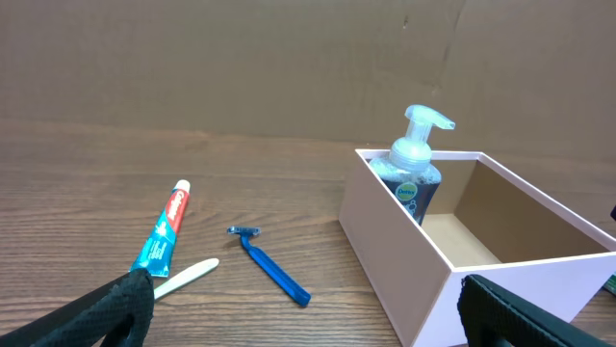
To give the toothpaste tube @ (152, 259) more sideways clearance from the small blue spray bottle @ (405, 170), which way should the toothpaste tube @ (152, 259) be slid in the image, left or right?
Left

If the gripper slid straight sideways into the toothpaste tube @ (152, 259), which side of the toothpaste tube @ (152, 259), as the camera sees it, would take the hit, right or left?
Right

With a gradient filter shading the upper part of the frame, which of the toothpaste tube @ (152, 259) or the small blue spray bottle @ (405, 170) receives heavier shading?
The small blue spray bottle

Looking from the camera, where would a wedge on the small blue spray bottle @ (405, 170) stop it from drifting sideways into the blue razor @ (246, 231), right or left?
Left

